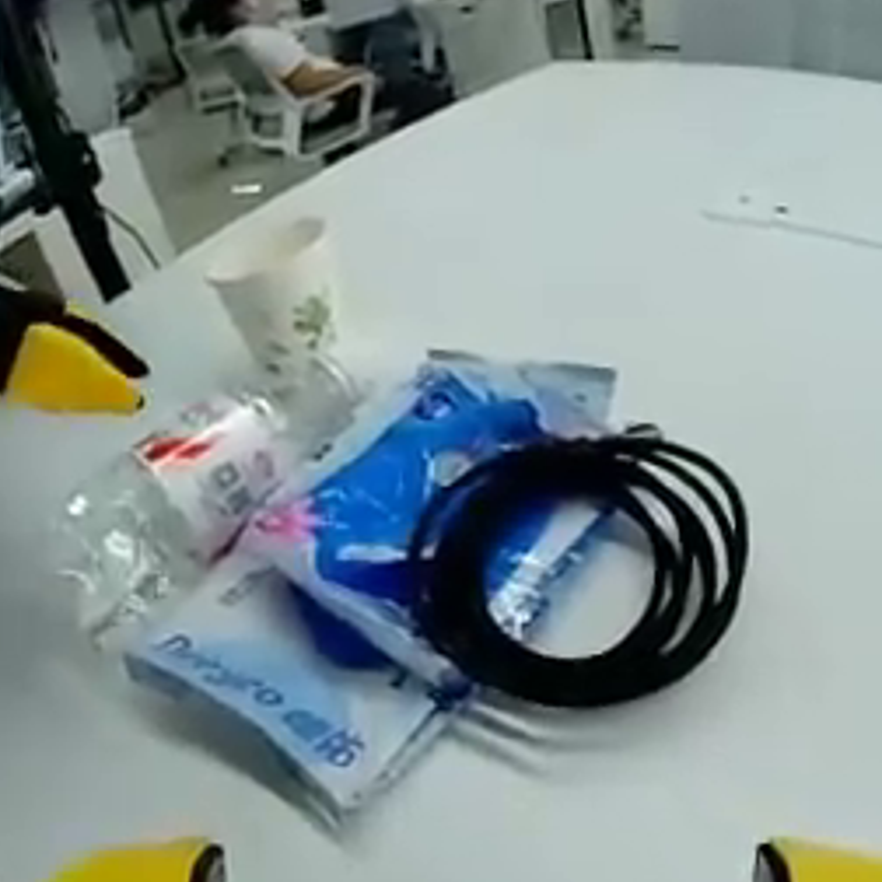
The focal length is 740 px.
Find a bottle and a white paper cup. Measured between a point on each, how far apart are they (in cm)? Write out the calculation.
Bottle: at (141, 526), depth ≈ 28.6 cm
White paper cup: at (274, 281), depth ≈ 34.5 cm
Difference in the image plane ≈ 12.7 cm
Depth difference = 34.5 - 28.6 = 5.9 cm
Straight-line distance = √(difference in the image plane² + depth difference²) = √(12.7² + 5.9²) = 14.0 cm
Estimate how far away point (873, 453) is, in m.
0.283
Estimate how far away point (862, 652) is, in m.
0.220
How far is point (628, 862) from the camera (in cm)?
19.0
